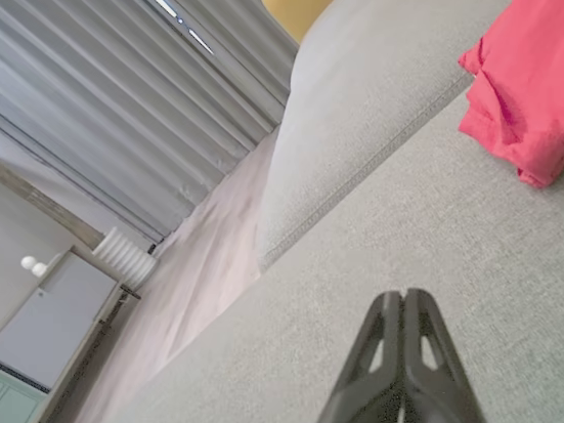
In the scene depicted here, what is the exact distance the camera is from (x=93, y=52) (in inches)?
149.37

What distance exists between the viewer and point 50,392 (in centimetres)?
242.3

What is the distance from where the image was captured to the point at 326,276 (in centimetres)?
34.3

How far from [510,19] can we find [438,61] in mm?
345

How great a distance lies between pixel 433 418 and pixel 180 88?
393.0 cm

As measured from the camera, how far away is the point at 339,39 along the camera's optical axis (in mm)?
1310

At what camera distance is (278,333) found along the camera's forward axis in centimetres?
33.8

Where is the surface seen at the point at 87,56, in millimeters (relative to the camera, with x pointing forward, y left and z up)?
(3810, 1249, 1009)

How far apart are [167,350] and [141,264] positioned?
158.9 cm

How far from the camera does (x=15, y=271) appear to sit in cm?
320.6

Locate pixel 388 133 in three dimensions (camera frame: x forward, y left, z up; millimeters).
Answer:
(609, -128, 94)

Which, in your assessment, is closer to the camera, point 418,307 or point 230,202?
point 418,307

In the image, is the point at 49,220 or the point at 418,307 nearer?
the point at 418,307

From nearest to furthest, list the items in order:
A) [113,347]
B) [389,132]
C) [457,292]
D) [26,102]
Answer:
[457,292], [389,132], [113,347], [26,102]

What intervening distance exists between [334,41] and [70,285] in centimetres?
221.5

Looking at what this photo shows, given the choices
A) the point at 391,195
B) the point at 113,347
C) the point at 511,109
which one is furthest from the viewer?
the point at 113,347

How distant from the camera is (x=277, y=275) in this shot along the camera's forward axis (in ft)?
1.42

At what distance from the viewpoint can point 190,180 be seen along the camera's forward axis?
4117 millimetres

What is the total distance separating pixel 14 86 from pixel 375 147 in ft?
12.69

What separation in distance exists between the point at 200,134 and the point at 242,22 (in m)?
0.85

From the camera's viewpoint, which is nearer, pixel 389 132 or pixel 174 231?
pixel 389 132

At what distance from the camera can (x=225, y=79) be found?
3.77 meters

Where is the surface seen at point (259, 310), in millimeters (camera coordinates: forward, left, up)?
(401, 17, -77)
